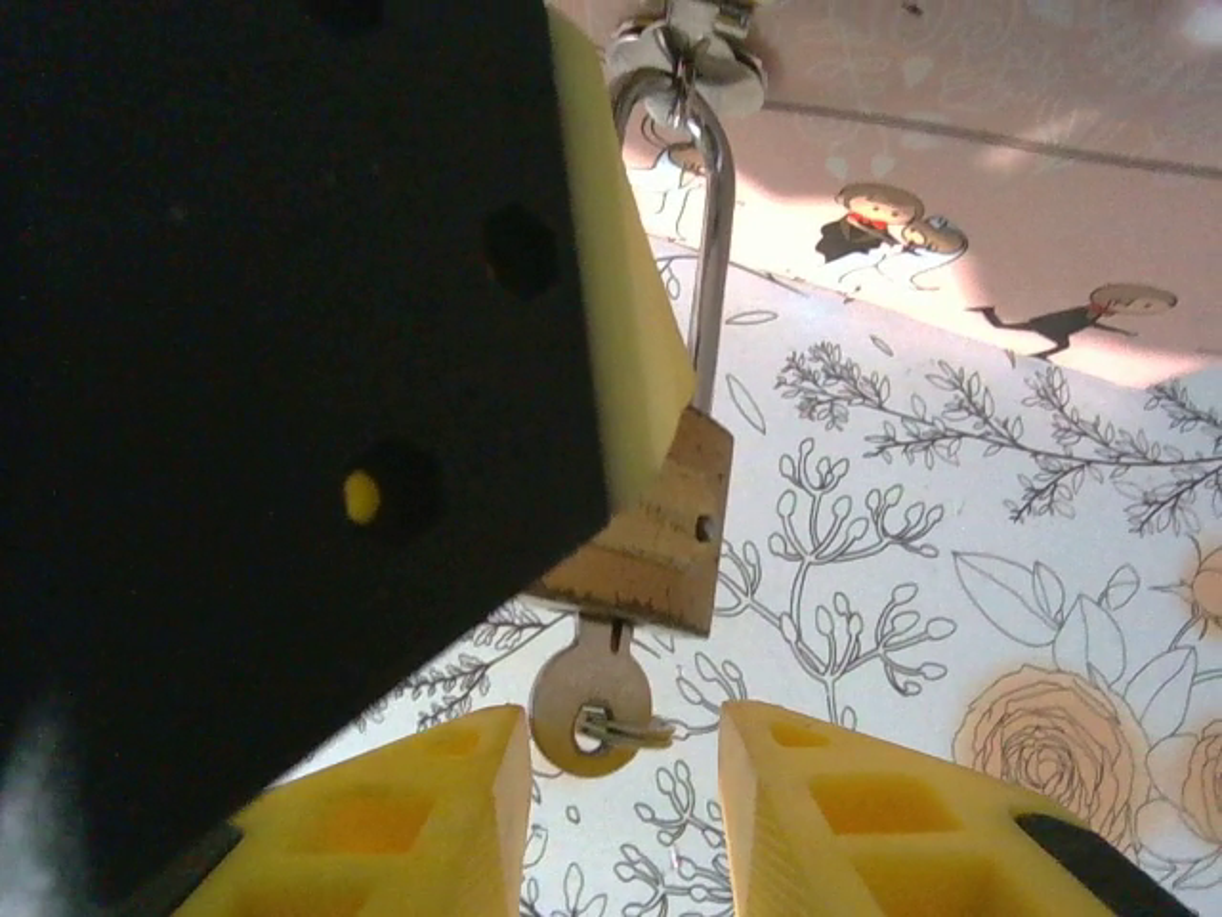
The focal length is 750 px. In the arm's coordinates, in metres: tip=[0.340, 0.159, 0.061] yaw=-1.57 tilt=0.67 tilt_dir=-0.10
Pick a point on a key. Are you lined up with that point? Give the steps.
Key: pixel (589, 713)
Going straight down, the gripper lands at: (626, 742)
Offset right in the image ≈ -0.005 m
Offset up in the image ≈ 0.004 m
Image right, in the arm's axes = (cos(yaw), sin(yaw)) = (cos(-1.57), sin(-1.57)) = (0.001, -1.000)
Image up, in the arm's axes = (-sin(yaw), cos(yaw)) = (1.000, 0.001)
Move = offset right * image right + offset up * image up = -0.005 * (0.001, -1.000) + 0.004 * (1.000, 0.001) = (0.004, 0.005) m
Goal = tip + move = (0.340, 0.159) + (0.004, 0.005) = (0.344, 0.164) m
Distance to move = sqrt(0.004^2 + 0.005^2) = 0.006 m
Lined up (within 0.02 m)? 0.006 < 0.02, so yes
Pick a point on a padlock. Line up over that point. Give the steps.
Padlock: pixel (650, 524)
Going straight down, the gripper lands at: (626, 742)
Offset right in the image ≈ 0.002 m
Offset up in the image ≈ 0.024 m
Image right, in the arm's axes = (cos(yaw), sin(yaw)) = (cos(-1.57), sin(-1.57)) = (0.001, -1.000)
Image up, in the arm's axes = (-sin(yaw), cos(yaw)) = (1.000, 0.001)
Move = offset right * image right + offset up * image up = 0.002 * (0.001, -1.000) + 0.024 * (1.000, 0.001) = (0.024, -0.002) m
Goal = tip + move = (0.340, 0.159) + (0.024, -0.002) = (0.364, 0.157) m
Distance to move = sqrt(0.024^2 + (-0.002)^2) = 0.024 m
Lined up before moving (within 0.02 m)? 0.024 >= 0.02, so no
